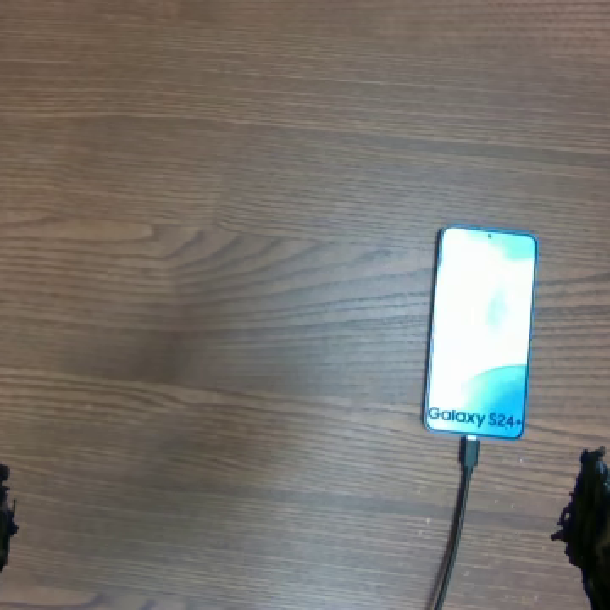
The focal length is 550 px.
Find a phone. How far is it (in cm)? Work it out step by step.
Pixel: (487, 256)
Endpoints: (473, 434), (489, 229)
Apparent size = √((489 − 473)² + (434 − 229)²) = 206 px
Real size ≈ 15.6 cm
Distance = focal length × real size / apparent size = 550 × 15.6 / 206 = 41.7 cm
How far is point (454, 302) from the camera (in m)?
0.42
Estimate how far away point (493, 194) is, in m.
0.43
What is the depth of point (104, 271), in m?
0.43
